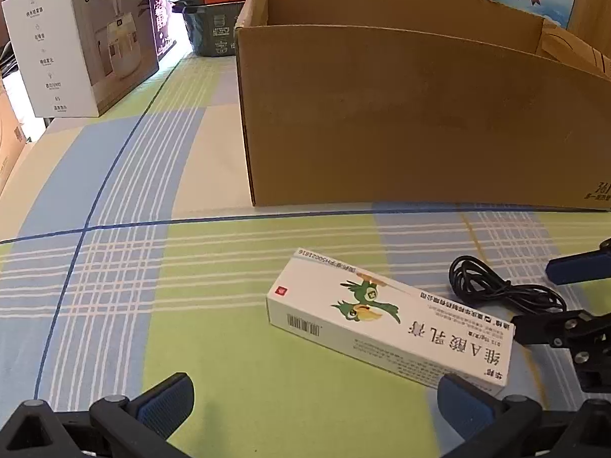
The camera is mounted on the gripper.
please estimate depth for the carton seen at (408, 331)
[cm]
about 17.1 cm
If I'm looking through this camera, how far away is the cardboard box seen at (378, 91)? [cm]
about 18.6 cm
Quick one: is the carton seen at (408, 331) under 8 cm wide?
yes
